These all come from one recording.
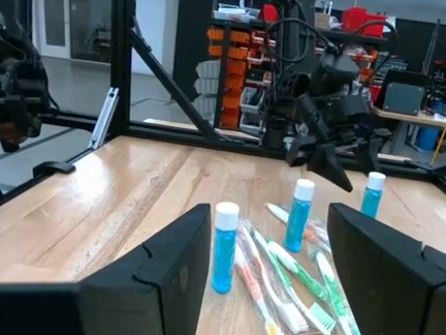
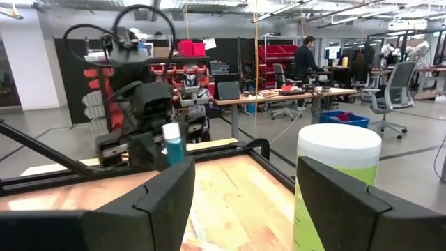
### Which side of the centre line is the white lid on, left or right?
Right.

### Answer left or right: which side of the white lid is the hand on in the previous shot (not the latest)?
Left.

